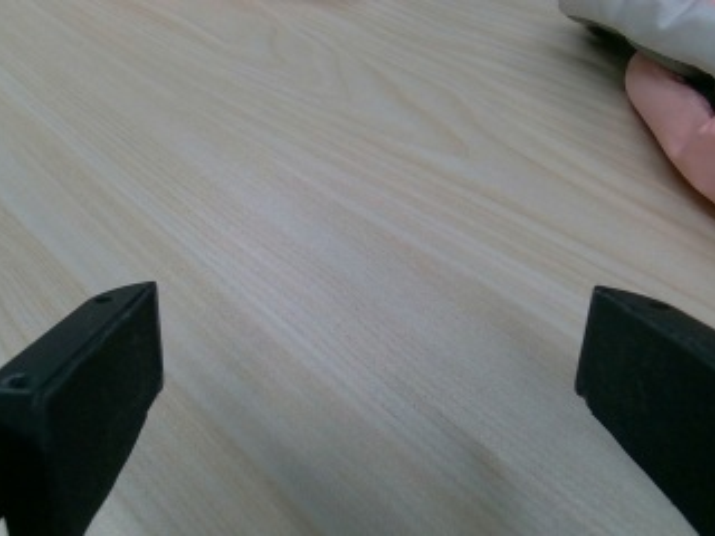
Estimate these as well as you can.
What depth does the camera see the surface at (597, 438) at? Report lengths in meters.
Around 0.131 meters
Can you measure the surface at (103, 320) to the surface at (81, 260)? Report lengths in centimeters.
Around 9.7 centimeters
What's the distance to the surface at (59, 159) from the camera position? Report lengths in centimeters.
Around 18.1 centimeters
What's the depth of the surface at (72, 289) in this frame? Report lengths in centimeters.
Around 14.9 centimeters
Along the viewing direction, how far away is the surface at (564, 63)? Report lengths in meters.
Around 0.225 meters
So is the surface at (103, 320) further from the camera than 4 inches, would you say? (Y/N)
N
